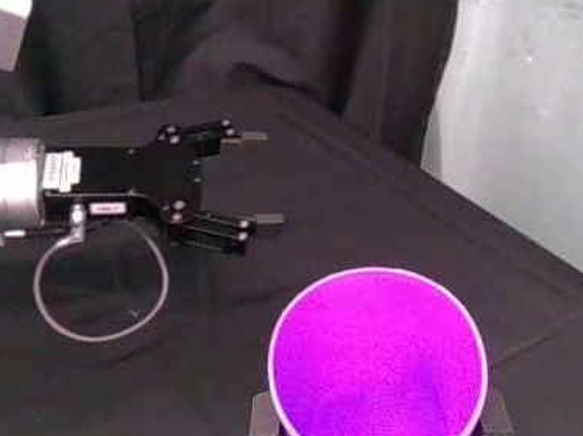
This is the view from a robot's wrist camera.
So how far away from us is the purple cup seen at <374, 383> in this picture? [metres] Close to 0.196 m.
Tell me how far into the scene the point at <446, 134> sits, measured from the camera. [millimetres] I'd estimate 1052 mm.
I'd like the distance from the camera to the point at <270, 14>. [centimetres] Looks like 86.1 cm.
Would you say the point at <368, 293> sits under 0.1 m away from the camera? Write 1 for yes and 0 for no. 0
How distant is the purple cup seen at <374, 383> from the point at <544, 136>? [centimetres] Around 76.9 cm, point to point.
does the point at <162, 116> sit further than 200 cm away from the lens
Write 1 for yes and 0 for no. 0
